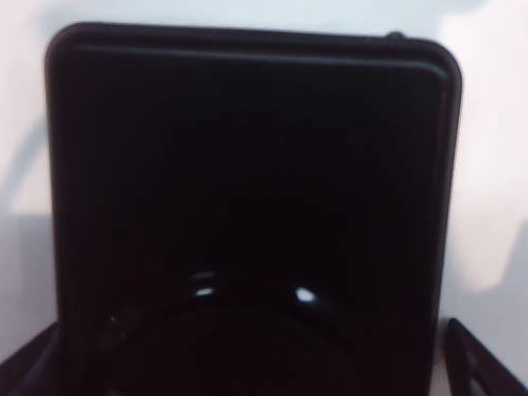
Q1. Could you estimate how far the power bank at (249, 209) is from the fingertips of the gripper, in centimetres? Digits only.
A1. 3.0

